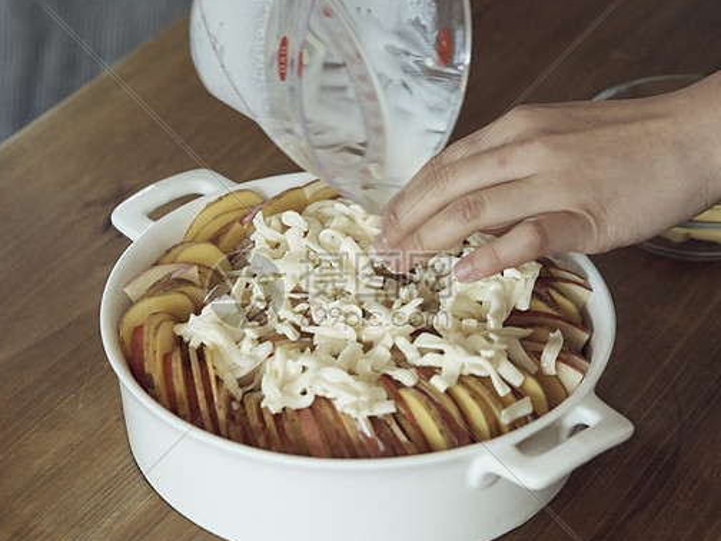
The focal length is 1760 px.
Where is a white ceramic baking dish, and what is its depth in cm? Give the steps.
Pixel: (345, 487)
Edge pixels: (113, 367), (547, 500)
Span in pixels = √((547 - 113)² + (500 - 367)²) = 454 px
Actual span ≈ 19.2 cm
Depth = focal length · actual span / span in pixels = 1760 · 19.2 / 454 = 74.4 cm
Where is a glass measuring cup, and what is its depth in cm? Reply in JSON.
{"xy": [339, 43], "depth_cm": 80.2}
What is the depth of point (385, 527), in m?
0.742
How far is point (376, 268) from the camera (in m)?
0.826
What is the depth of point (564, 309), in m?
0.811
